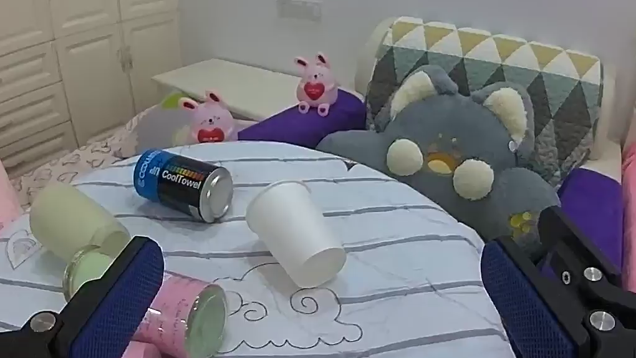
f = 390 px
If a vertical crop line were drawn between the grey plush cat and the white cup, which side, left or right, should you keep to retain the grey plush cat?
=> right
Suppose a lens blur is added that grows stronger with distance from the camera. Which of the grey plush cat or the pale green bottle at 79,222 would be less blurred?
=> the pale green bottle
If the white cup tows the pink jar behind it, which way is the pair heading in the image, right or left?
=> right
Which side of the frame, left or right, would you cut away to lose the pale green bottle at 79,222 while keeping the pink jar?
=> left
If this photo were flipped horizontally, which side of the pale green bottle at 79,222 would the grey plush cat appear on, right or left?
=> left
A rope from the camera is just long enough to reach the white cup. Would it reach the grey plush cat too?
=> no
